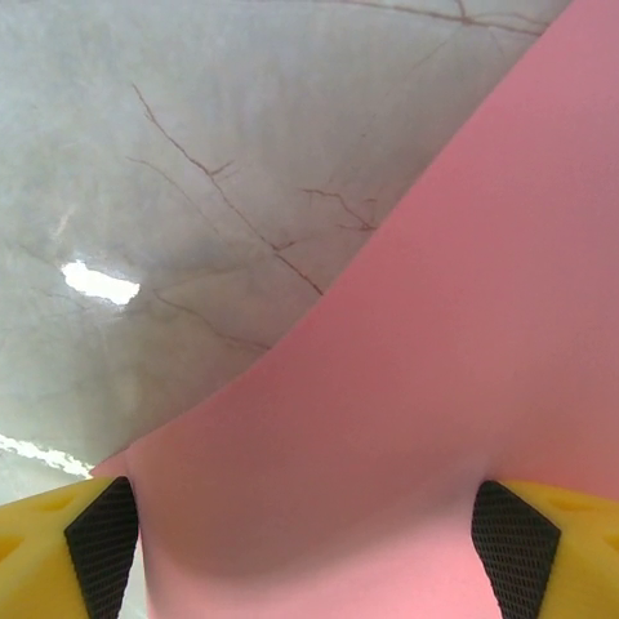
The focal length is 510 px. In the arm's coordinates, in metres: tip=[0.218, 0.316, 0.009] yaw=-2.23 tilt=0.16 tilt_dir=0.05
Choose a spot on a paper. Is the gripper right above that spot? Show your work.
Paper: pixel (476, 323)
Where the gripper would land: (310, 502)
Gap right in the image ≈ 0.026 m
Gap up in the image ≈ 0.037 m
Image right, in the arm's axes = (cos(yaw), sin(yaw)) = (cos(-2.23), sin(-2.23)) = (-0.612, -0.790)
Image up, in the arm's axes = (-sin(yaw), cos(yaw)) = (0.790, -0.612)
Move = gap right * image right + gap up * image up = 0.026 * (-0.612, -0.790) + 0.037 * (0.790, -0.612) = (0.013, -0.043) m
New position = tip + move = (0.218, 0.316) + (0.013, -0.043) = (0.231, 0.273) m
Length of the move = sqrt(0.013^2 + (-0.043)^2) = 0.045 m
Lined up (within 0.02 m)? 0.045 >= 0.02, so no
